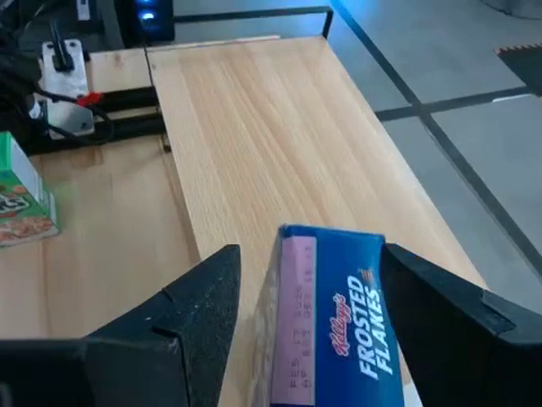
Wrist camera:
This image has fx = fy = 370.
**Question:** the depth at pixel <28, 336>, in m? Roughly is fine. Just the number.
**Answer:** 0.35

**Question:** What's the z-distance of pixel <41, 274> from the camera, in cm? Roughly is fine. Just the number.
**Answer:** 38

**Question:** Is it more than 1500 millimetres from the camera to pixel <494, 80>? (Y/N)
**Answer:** Y.

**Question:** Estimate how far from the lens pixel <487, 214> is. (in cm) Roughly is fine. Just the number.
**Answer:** 154

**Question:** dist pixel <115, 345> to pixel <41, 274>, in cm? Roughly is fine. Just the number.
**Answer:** 41

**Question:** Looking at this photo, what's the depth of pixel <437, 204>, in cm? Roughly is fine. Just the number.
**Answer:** 154

